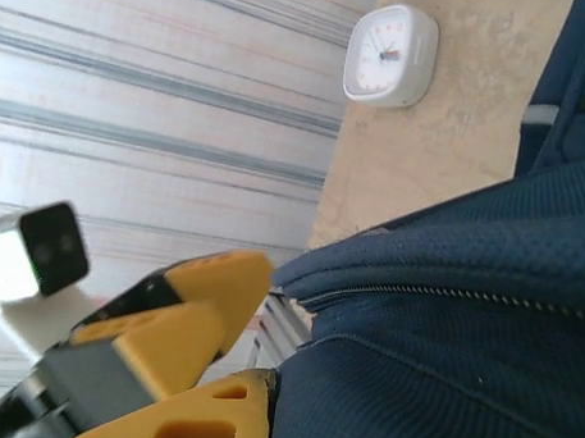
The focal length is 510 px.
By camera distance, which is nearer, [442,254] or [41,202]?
[442,254]

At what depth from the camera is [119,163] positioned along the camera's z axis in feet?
1.960

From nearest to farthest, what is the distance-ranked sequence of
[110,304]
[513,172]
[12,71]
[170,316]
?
[170,316], [110,304], [513,172], [12,71]

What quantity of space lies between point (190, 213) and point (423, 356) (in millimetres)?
593

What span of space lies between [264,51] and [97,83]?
0.659 ft

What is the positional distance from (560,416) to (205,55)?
590mm

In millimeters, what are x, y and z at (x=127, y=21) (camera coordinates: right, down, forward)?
(-184, -220, 550)

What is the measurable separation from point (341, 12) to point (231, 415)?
635 millimetres

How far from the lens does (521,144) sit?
31.7cm

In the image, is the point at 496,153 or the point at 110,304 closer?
the point at 110,304

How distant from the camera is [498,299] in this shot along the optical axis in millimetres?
76

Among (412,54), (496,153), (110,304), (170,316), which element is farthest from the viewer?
(412,54)

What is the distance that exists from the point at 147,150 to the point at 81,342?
17.43 inches

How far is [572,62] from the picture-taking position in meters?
0.280

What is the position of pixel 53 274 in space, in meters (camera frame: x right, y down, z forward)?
(-0.116, 0.027, 0.241)

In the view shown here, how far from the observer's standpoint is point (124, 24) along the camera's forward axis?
550 mm

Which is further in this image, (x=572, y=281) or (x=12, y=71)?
(x=12, y=71)

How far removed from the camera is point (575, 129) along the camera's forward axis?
0.264 m

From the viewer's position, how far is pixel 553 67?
11.67 inches

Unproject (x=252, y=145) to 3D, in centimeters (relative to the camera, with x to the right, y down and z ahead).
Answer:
(-5.1, -9.5, 64.9)

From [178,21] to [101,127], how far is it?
15.1 centimetres

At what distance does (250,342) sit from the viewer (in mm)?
748

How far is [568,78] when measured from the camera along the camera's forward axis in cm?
27.9
